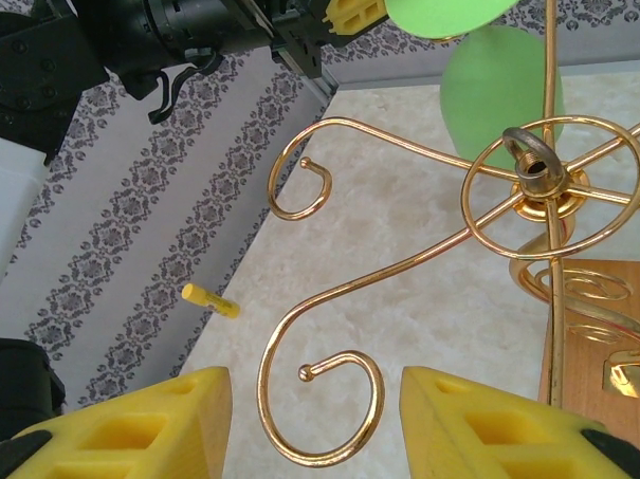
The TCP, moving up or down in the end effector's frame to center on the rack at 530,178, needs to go 2.9 cm up.
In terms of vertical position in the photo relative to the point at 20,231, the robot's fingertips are further down.
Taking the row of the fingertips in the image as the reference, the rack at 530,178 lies above it.
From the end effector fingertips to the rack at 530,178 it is 9.5 cm.
